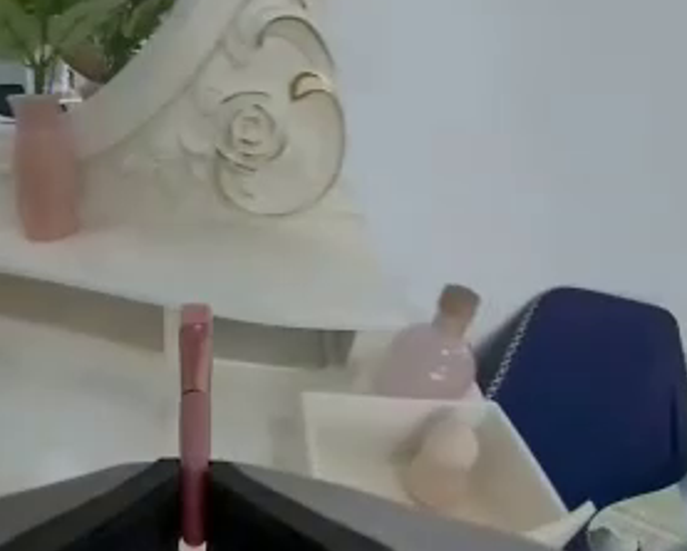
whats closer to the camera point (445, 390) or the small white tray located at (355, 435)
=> The small white tray located at (355, 435)
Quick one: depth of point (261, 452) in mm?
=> Around 249mm
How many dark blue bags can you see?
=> There is one dark blue bag.
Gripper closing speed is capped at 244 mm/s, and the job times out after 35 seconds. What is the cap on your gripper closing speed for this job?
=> My gripper closing speed is capped at 244 mm/s.
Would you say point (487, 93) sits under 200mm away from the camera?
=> No
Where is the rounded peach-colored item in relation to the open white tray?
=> The rounded peach-colored item is inside the white tray.
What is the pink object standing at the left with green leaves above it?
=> A pink vase
